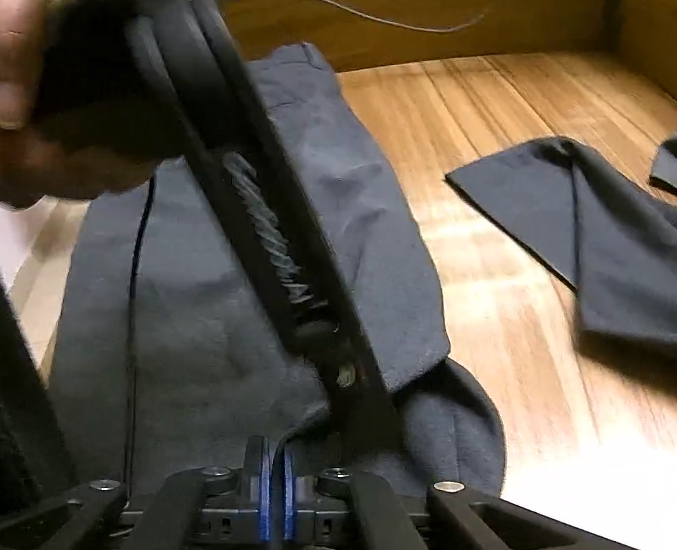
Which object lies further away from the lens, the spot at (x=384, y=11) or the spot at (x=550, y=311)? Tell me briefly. The spot at (x=384, y=11).
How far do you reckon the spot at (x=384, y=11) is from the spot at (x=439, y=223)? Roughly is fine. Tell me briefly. Just about 0.32 m.
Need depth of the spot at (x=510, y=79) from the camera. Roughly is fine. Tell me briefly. 0.52 m from the camera.
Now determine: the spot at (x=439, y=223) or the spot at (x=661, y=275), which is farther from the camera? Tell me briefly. Farther: the spot at (x=439, y=223)
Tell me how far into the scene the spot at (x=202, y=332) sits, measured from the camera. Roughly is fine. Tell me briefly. Depth: 0.29 m.
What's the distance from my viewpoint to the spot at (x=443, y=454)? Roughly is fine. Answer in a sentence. It's 0.21 m away.
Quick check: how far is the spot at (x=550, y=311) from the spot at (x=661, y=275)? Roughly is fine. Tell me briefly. 0.07 m or so.
